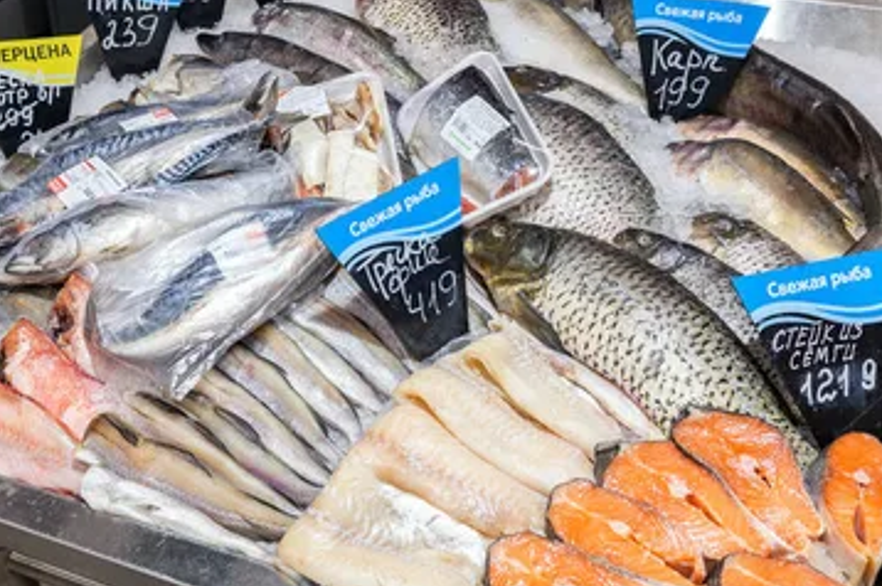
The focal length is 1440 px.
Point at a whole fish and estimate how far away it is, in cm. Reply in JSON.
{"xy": [624, 323], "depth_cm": 115.3}
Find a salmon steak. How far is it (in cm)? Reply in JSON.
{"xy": [683, 498], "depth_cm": 101.8}
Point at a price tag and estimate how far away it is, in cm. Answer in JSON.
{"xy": [410, 257], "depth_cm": 114.9}
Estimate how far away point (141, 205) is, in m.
1.264
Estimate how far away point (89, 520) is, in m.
1.037
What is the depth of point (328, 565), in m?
1.003
